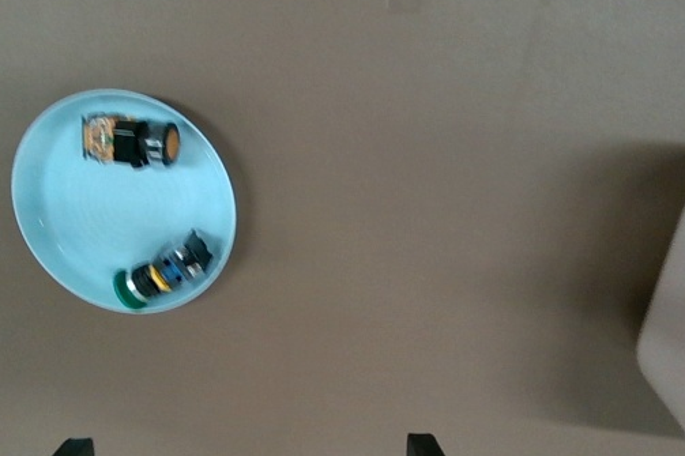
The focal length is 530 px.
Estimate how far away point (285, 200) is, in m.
0.43
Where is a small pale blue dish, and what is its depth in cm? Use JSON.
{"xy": [94, 219], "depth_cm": 44.6}
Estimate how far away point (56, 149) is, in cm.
42.6
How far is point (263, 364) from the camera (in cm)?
48.3
